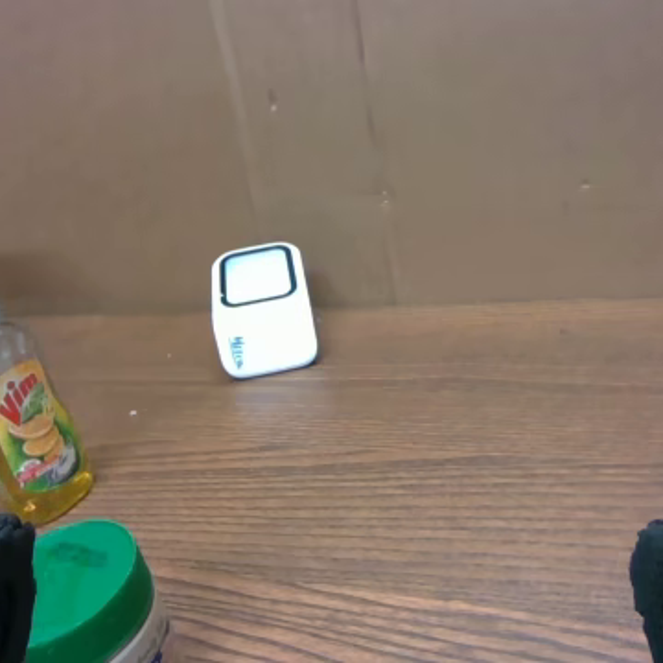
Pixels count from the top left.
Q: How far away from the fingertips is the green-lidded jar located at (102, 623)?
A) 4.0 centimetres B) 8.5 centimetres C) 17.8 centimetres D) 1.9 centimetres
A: C)
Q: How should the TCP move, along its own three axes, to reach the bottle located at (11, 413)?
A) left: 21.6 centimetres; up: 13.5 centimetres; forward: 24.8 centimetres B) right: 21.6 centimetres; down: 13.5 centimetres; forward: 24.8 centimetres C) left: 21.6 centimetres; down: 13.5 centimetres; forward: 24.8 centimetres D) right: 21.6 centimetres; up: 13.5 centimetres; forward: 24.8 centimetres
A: C)
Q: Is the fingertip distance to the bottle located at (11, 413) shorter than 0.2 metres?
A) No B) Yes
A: A)
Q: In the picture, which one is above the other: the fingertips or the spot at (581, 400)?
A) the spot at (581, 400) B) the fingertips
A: A)
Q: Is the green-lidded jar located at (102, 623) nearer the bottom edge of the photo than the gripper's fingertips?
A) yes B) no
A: A)
